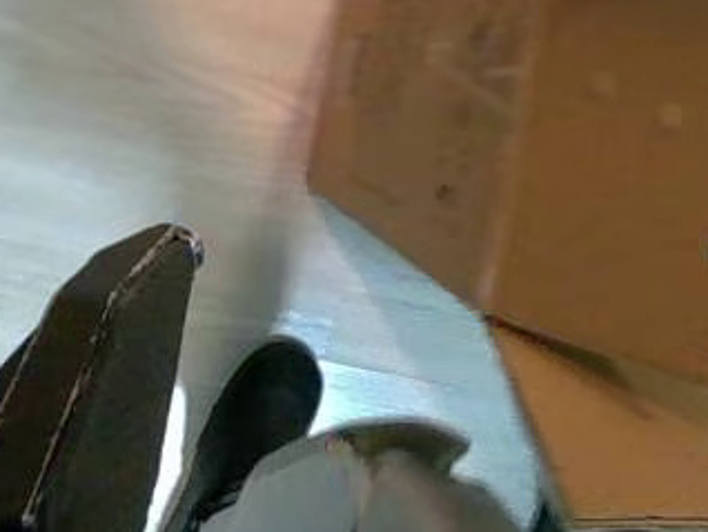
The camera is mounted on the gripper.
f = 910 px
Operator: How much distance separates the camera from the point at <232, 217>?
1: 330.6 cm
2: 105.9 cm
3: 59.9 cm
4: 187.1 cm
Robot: 3
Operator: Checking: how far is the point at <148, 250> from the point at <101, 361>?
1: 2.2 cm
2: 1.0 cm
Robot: 1
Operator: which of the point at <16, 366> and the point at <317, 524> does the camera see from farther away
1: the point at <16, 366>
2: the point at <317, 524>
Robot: 2
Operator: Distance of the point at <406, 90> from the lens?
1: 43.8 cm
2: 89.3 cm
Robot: 1
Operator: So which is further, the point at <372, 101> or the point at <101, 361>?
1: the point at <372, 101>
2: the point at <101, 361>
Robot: 1
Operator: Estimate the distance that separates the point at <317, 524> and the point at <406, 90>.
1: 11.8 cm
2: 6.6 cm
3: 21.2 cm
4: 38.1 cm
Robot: 3
